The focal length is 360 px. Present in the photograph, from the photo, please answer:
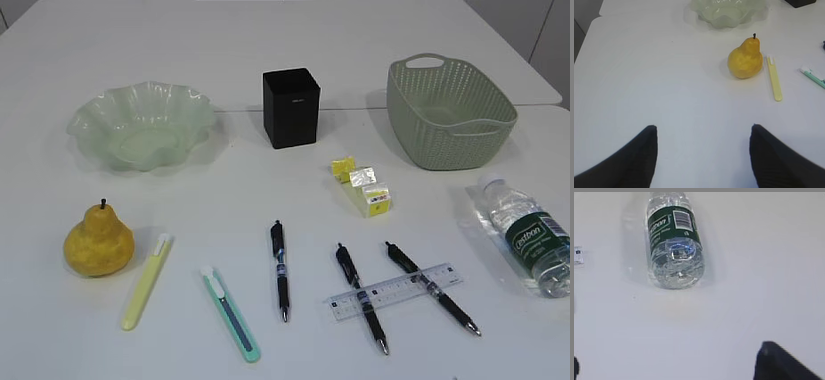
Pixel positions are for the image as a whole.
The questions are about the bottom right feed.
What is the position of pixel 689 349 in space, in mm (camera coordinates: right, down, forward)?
(-11, 66, 373)

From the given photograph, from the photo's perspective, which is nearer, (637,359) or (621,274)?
(637,359)

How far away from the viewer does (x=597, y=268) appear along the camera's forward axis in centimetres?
41.8

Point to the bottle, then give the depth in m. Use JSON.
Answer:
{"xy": [673, 234], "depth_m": 0.390}

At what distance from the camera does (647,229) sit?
47.2cm

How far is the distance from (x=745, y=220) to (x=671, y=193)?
122 mm

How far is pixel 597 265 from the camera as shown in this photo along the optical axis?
0.421 m

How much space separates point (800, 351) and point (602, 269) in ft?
0.786

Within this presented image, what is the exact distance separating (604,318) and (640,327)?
39mm

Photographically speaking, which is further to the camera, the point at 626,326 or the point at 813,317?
the point at 813,317

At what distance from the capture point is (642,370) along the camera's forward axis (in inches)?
13.81

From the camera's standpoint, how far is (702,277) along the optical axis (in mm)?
437

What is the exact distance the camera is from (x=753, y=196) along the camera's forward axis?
1.792 feet

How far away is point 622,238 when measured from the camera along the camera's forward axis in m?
0.455

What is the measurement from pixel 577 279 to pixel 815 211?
0.356m

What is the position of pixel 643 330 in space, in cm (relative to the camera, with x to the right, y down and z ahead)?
(-5.9, 4.8, 37.7)

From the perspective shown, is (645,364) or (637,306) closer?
(645,364)

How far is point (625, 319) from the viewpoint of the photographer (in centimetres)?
38.3
